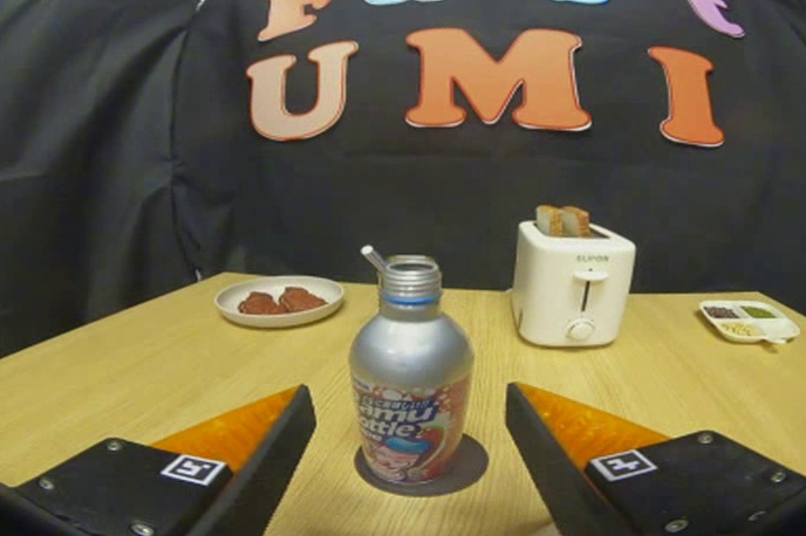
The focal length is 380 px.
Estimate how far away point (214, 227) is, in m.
1.12
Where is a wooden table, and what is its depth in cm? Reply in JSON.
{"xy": [106, 372], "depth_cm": 37.9}
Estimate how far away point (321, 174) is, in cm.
95.6
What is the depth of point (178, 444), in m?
0.09
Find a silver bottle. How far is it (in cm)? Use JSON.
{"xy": [412, 372], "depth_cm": 19.5}
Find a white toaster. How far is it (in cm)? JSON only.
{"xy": [572, 286], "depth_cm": 43.6}
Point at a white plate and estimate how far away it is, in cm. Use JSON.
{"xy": [280, 300], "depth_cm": 63.7}
